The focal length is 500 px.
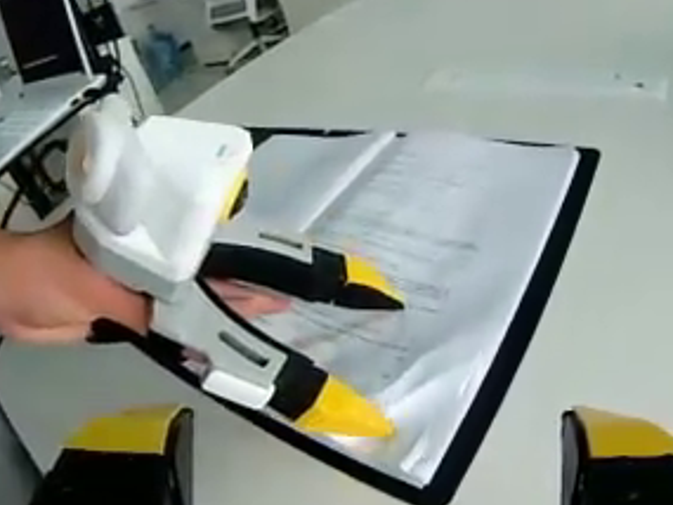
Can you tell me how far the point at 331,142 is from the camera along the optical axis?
52.8 cm

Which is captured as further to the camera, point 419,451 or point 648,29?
point 648,29

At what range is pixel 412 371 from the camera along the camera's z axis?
0.27 meters

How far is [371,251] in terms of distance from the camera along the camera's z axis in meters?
0.36

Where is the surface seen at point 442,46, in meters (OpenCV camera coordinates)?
(0.155, -0.303, 0.677)

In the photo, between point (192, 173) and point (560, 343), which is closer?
point (192, 173)

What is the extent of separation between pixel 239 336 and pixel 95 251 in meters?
0.08

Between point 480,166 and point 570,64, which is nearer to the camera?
point 480,166

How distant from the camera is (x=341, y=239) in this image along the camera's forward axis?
38.6 cm

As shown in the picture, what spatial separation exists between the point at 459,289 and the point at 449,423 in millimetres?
96

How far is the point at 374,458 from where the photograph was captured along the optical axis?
0.800 feet

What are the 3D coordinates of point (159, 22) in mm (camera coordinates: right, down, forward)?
(-1568, -1949, 3801)

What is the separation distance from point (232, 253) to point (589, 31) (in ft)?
1.95

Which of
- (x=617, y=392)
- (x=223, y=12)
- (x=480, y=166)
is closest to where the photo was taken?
(x=617, y=392)

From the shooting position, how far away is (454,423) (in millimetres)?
246

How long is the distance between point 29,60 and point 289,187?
25.02 inches

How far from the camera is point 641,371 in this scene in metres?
0.23

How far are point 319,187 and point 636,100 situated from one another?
331 mm

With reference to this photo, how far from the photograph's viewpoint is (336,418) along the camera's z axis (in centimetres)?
23.6

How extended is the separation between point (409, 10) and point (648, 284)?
0.78 meters

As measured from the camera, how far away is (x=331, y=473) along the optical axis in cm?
25.3

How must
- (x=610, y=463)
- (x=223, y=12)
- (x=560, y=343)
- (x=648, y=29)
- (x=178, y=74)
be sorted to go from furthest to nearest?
1. (x=178, y=74)
2. (x=223, y=12)
3. (x=648, y=29)
4. (x=560, y=343)
5. (x=610, y=463)

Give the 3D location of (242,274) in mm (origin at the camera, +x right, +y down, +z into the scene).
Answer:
(-52, 13, 272)
